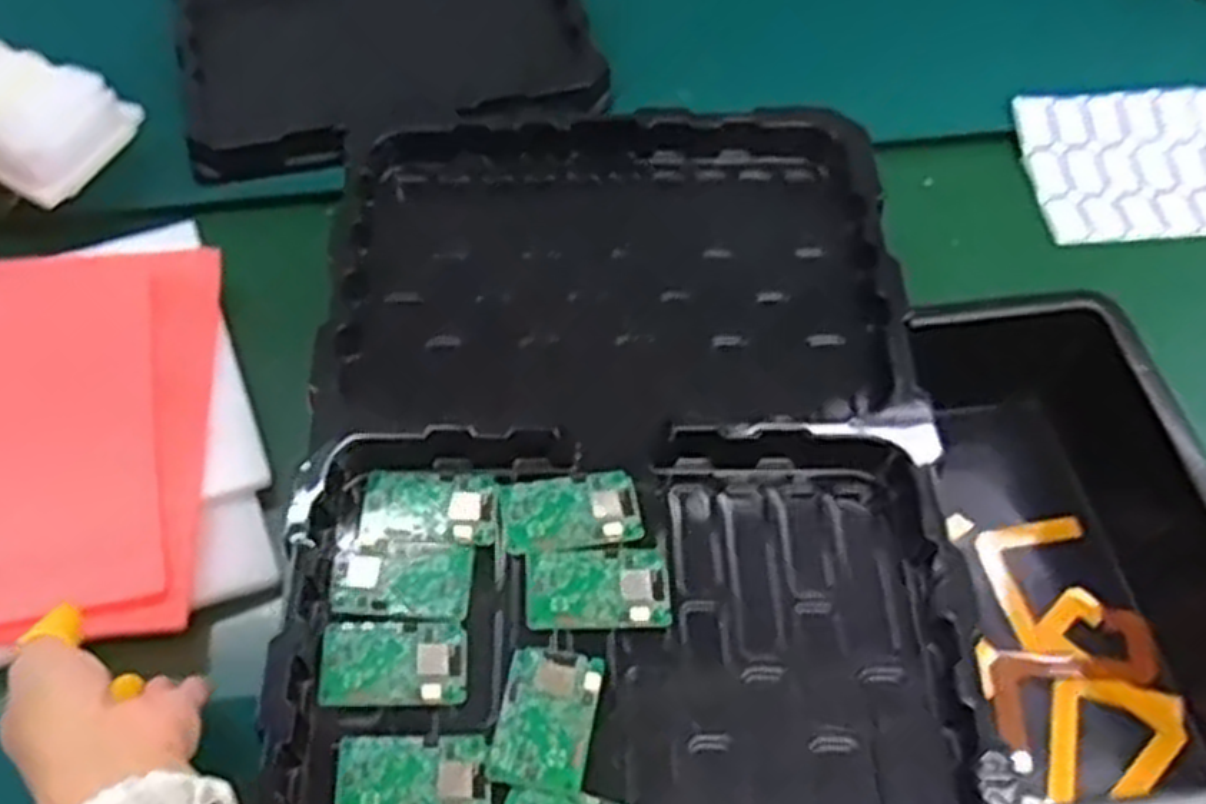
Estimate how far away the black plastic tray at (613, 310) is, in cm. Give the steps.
Opposite edges: (317, 341), (904, 291)
Actual size ~ 32.3 cm
Size in the image = sqrt((904 - 317)**2 + (341 - 291)**2) = 589 px
Focal length ~ 1120 px
Depth = focal length * actual size / size in the image = 1120 * 32.3 / 589 = 61.4 cm
